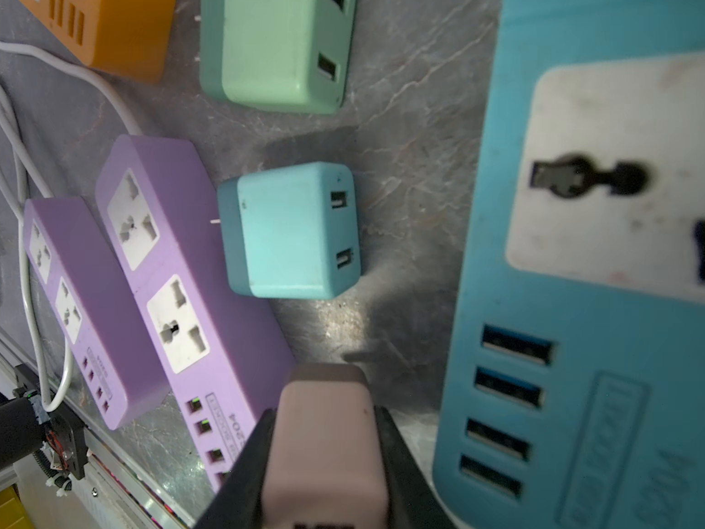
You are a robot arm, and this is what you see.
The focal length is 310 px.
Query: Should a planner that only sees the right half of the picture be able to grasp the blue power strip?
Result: yes
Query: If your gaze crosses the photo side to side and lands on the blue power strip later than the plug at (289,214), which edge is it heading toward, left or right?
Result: right
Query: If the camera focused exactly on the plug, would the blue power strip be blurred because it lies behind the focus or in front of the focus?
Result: in front of the focus
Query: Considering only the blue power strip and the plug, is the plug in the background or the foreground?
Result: the background
